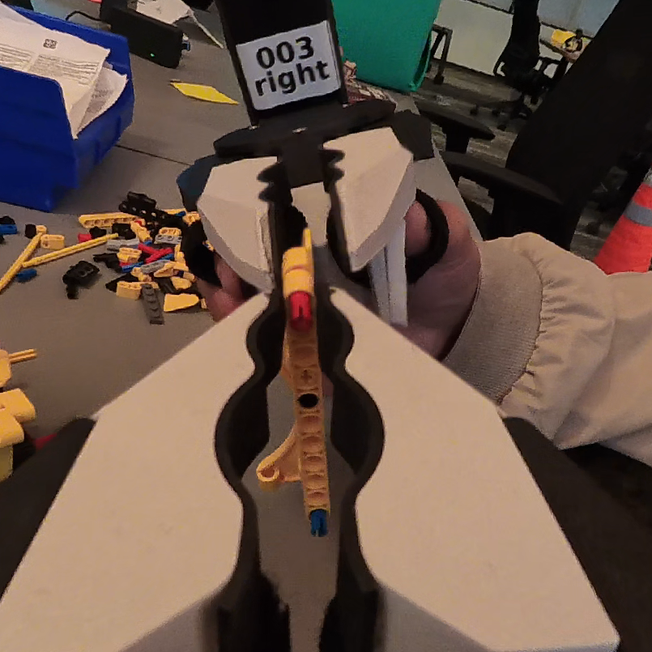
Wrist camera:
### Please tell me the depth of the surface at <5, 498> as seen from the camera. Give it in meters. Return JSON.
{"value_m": 0.080}

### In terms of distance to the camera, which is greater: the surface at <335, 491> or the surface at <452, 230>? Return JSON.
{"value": "surface at <335, 491>"}

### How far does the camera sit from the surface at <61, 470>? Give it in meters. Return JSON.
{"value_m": 0.084}

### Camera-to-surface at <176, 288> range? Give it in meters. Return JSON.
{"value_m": 0.443}

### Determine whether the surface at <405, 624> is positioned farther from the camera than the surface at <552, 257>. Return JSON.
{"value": false}

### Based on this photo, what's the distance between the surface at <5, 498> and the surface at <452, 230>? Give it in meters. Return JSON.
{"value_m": 0.224}

